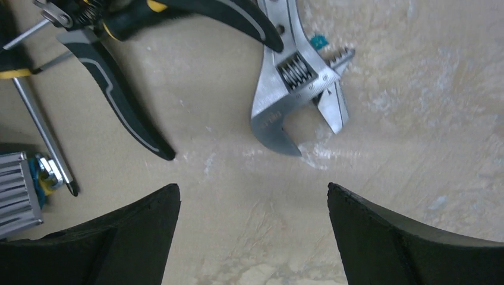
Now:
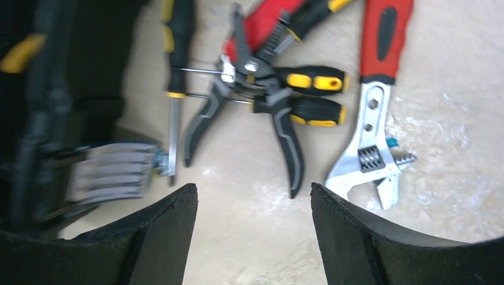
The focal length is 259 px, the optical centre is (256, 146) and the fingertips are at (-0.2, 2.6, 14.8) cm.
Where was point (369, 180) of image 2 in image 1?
[304, 101]
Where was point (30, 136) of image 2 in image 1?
out of view
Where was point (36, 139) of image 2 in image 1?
out of view
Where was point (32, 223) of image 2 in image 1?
out of view
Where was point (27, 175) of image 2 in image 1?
out of view
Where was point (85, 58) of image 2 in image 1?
out of view
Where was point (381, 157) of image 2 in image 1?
[309, 65]
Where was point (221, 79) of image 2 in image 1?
[61, 24]
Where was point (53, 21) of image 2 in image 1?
out of view
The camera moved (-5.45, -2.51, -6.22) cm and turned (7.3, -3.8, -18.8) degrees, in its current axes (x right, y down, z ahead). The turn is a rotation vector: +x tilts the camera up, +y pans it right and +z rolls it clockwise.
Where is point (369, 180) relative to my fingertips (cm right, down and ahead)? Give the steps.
Match in image 1: (304, 101)
Lens distortion: small
Without the rotation = (304, 101) rotated by (-7.3, 3.8, 18.8) degrees = (328, 154)
Shift in x = 328 - 369 = -41 px
Pixels from centre = 328 - 256 = 72 px
Depth = (focal length * move right - pixels from centre * move ahead) / shift = (259 * (-5.45) - 72 * (-6.22)) / (-41) = (-1411.55 - (-447.84)) / (-41) = -963.71 / (-41) = 23.5 cm
Right of the camera = (x - centre x) * depth / focal length = (369 - 256) * 23.5 / 259 = 10.3 cm
Down from the camera = (y - centre y) * depth / focal length = (180 - 146) * 23.5 / 259 = 3.1 cm
From the fingertips = (right, down, depth) - fingertips = (10.3, 3.1, 23.5) - (-0.2, 2.6, 14.8) = (10.5, 0.5, 8.7) cm
Would closing now pinch that exact spot? no
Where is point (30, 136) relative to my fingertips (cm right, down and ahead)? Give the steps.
Match in image 1: out of view, so can't triangulate
Estimated depth ≈ 18.1 cm
Right of the camera ≈ -16.1 cm
Down from the camera ≈ -0.7 cm
From the fingertips = (right, down, depth) - fingertips = (-16.1, -0.7, 18.1) - (-0.2, 2.6, 14.8) = (-15.9, -3.3, 3.3) cm
Would closing now pinch that exact spot? no
